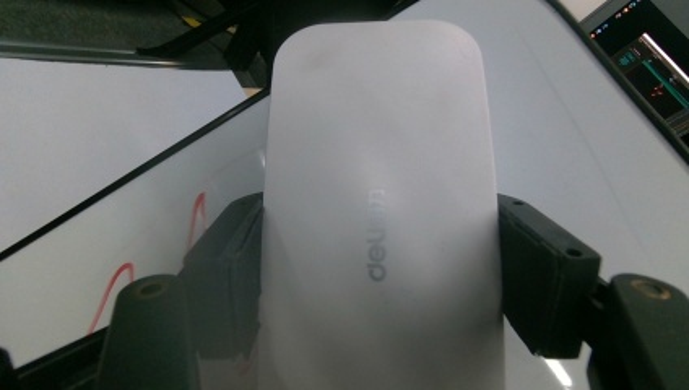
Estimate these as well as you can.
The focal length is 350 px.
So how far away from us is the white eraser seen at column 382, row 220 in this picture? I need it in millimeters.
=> The depth is 87 millimeters.
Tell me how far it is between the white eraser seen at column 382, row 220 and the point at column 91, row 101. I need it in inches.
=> Around 11.3 inches, point to point.
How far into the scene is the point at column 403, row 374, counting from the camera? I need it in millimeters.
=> About 82 millimeters.
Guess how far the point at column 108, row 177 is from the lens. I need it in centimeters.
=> About 24.9 centimeters.
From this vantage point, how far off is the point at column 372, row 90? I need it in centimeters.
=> The point at column 372, row 90 sits about 9.5 centimeters away.
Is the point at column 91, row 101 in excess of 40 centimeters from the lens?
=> no
